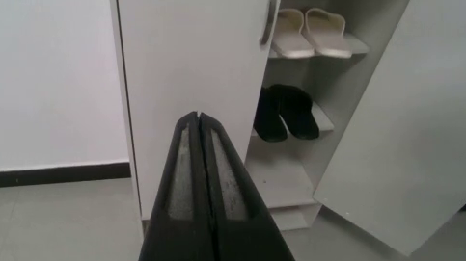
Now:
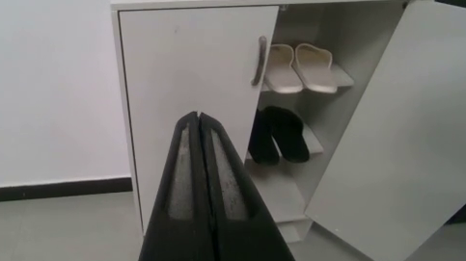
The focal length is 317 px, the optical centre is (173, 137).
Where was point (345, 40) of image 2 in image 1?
[359, 6]
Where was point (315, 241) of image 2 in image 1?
[324, 227]
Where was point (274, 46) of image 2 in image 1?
[282, 10]
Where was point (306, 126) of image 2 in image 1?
[314, 103]
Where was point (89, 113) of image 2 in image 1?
[84, 90]
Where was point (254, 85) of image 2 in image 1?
[262, 45]
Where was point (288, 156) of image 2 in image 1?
[297, 133]
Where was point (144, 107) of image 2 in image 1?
[142, 68]
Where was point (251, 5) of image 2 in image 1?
out of view
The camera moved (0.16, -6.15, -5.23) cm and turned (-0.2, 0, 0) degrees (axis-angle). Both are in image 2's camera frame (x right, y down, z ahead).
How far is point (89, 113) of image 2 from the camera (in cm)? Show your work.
Same point in image 1: (84, 90)
Lens distortion: small
Without the rotation = (84, 90) rotated by (0.2, 0, 0) degrees = (84, 89)
Shift in y = 89 - 113 = -24 px
Pixels from centre = 89 - 137 = -48 px
Depth = (focal length * move down - pixels from centre * move ahead) / shift = (317 * (-6.15) - (-48) * (-5.23)) / (-24) = (-1949.55 - 251.04) / (-24) = -2200.59 / (-24) = 91.7 cm
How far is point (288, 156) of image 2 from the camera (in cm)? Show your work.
Same point in image 1: (297, 133)
Lens distortion: small
Without the rotation = (297, 133) rotated by (0.2, 0, 0) degrees = (297, 132)
Shift in y = 132 - 156 = -24 px
Pixels from centre = 132 - 137 = -5 px
Depth = (focal length * move down - pixels from centre * move ahead) / shift = (317 * (-6.15) - (-5) * (-5.23)) / (-24) = (-1949.55 - 26.15) / (-24) = -1975.7 / (-24) = 82.3 cm
